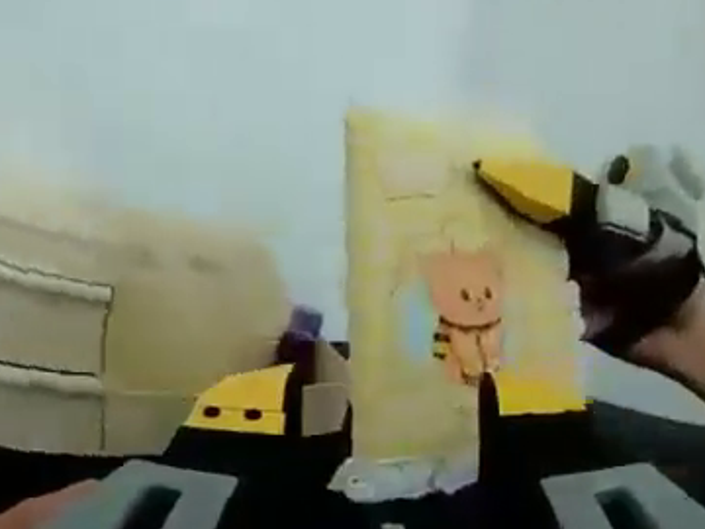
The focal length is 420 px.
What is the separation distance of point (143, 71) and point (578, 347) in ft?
1.498

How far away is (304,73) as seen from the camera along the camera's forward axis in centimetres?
50.8

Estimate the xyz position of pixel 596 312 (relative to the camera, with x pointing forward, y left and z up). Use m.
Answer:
(0.233, -0.154, -0.037)

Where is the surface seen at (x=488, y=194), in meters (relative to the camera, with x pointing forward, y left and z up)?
(0.191, -0.066, 0.033)

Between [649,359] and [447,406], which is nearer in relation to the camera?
[447,406]

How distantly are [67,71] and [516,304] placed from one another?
43.5 cm

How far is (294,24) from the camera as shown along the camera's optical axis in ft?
1.558

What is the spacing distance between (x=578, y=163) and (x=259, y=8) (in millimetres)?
538

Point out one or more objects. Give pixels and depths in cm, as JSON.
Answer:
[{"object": "small purple cosmetic bottle", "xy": [302, 334], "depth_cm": 35.0}, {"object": "cartoon bear", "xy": [463, 285], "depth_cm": 18.5}]

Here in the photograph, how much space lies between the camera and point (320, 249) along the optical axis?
1.988ft

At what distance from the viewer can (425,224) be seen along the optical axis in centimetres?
18.5

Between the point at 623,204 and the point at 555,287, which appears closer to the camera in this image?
the point at 623,204

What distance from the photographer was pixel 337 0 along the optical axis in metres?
0.506

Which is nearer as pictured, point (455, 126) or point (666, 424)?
point (455, 126)

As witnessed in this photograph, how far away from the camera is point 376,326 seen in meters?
0.177

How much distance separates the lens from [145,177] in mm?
404

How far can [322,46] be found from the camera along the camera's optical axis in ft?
1.686

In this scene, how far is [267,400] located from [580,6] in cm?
81.3
